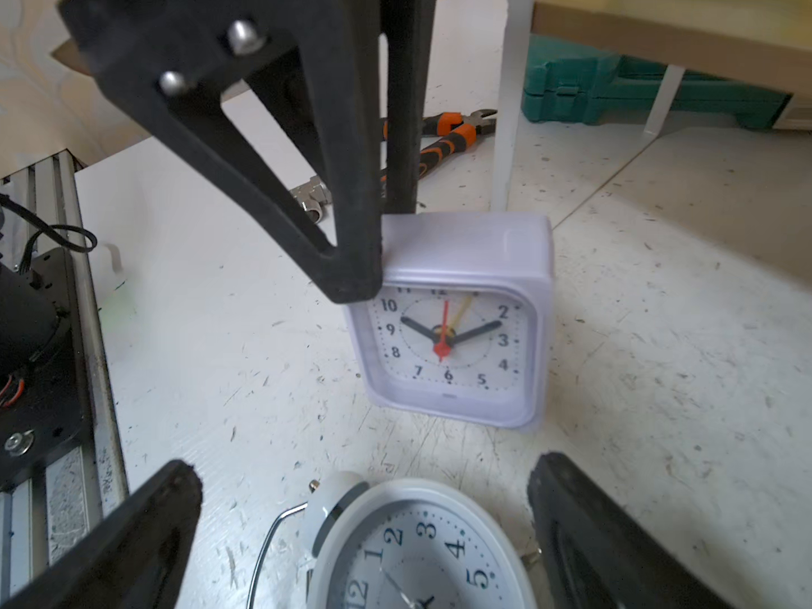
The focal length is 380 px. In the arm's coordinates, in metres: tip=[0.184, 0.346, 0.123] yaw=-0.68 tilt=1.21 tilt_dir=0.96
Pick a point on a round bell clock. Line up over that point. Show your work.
Round bell clock: at (416, 555)
Spot straight below the gripper: (392, 537)
Gap right in the image ≈ 0.009 m
Gap up in the image ≈ -0.004 m
Image right, in the arm's axes = (cos(yaw), sin(yaw)) = (cos(-0.68), sin(-0.68)) = (0.778, -0.629)
Image up, in the arm's axes = (-sin(yaw), cos(yaw)) = (0.629, 0.778)
Move = gap right × image right + gap up × image up = 0.009 × (0.778, -0.629) + (-0.004) × (0.629, 0.778) = (0.004, -0.009) m
Target = tip + move = (0.184, 0.346) + (0.004, -0.009) = (0.188, 0.337) m
Distance to move = √(0.004² + (-0.009)²) = 0.010 m
Already lined up (within 0.02 m)? 0.010 < 0.02, so yes
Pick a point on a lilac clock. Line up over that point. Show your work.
Lilac clock: at (457, 334)
Spot straight below the gripper: (392, 537)
Gap right in the image ≈ 0.030 m
Gap up in the image ≈ 0.038 m
Image right, in the arm's axes = (cos(yaw), sin(yaw)) = (cos(-0.68), sin(-0.68)) = (0.778, -0.629)
Image up, in the arm's axes = (-sin(yaw), cos(yaw)) = (0.629, 0.778)
Move = gap right × image right + gap up × image up = 0.030 × (0.778, -0.629) + 0.038 × (0.629, 0.778) = (0.047, 0.011) m
Target = tip + move = (0.184, 0.346) + (0.047, 0.011) = (0.231, 0.357) m
Distance to move = √(0.047² + 0.011²) = 0.048 m
Already lined up (within 0.02 m)? 0.048 ≥ 0.02, so no
